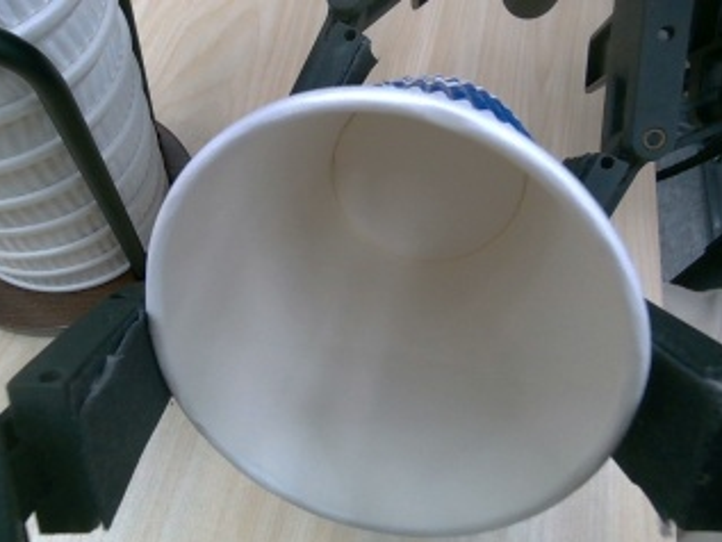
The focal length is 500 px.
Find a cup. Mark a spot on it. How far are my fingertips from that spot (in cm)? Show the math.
Where the fingertips would meet: at (359, 306), depth ~ 11.4 cm
Cup: at (399, 324), depth ~ 13.2 cm
Ahead = object depth - fingertip depth = 13.2 - 11.4 = 1.8 cm
Right of the fingertips ~ 1.2 cm
Down from the fingertips ~ 0.6 cm
Distance = sqrt(ahead**2 + right**2 + down**2) = sqrt(1.8**2 + 1.2**2 + 0.6**2) = 2.2 cm
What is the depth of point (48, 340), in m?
0.187
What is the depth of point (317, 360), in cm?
11.7
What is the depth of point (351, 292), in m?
0.139
